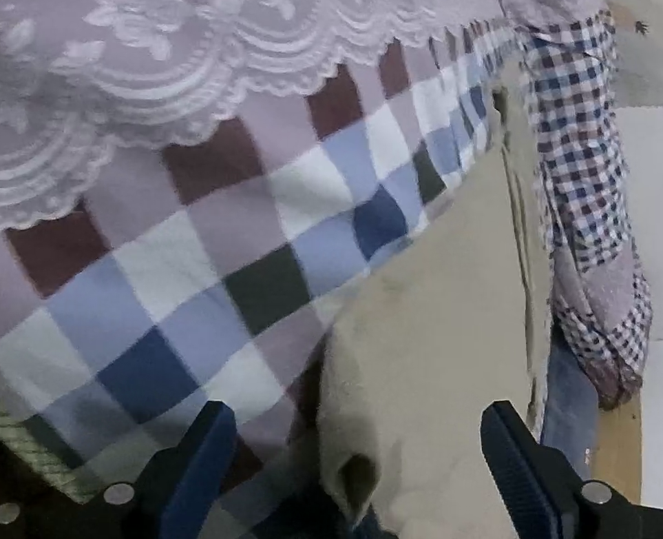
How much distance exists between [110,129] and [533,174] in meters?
0.775

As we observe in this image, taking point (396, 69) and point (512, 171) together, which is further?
point (512, 171)

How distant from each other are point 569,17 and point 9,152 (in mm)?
941

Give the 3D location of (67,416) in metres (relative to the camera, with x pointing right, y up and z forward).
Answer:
(-0.078, -0.041, 0.101)

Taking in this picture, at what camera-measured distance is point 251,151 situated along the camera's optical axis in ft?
0.364

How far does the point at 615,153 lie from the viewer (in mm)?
848

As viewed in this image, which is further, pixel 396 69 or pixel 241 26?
pixel 396 69

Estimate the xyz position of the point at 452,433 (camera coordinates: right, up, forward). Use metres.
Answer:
(0.070, -0.095, 0.225)

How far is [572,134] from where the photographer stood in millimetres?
820

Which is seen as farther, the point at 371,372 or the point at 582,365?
the point at 582,365

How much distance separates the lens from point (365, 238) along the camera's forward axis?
14.9cm

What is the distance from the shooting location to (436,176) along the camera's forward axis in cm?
18.9

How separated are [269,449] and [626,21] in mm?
1493

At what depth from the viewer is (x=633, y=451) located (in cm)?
111.6

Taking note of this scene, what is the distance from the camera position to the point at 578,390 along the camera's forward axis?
117.1cm

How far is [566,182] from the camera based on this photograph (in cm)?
89.4

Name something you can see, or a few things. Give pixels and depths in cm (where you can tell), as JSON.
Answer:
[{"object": "lace-trimmed cover", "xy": [142, 25]}, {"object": "checked bedsheet", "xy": [239, 260], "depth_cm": 12.3}]

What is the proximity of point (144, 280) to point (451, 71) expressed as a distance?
20.4cm
